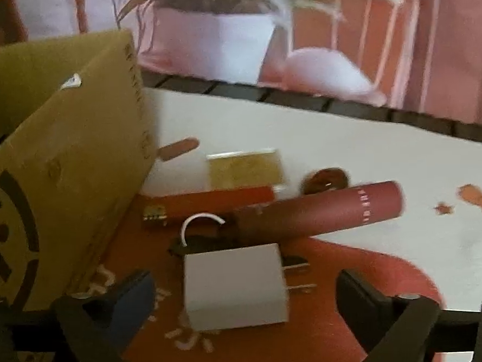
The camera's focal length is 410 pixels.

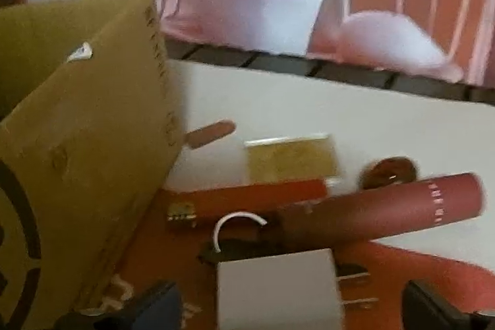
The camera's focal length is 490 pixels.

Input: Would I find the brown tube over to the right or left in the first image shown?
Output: Right
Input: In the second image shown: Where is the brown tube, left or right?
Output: Right
